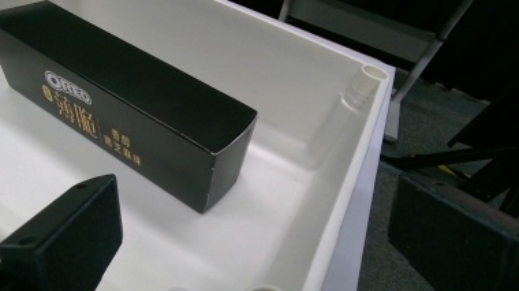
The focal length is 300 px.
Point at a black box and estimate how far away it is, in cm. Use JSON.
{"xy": [165, 123], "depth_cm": 15.3}
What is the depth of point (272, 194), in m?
0.209
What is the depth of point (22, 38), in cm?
18.1
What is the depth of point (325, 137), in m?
0.228
